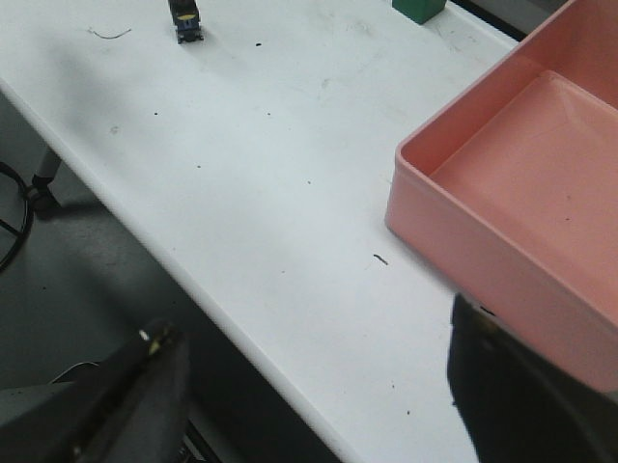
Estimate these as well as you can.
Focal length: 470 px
What is the separation between the fingertips and the pink bin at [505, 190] (inches)? Digits only.
Answer:
15.5
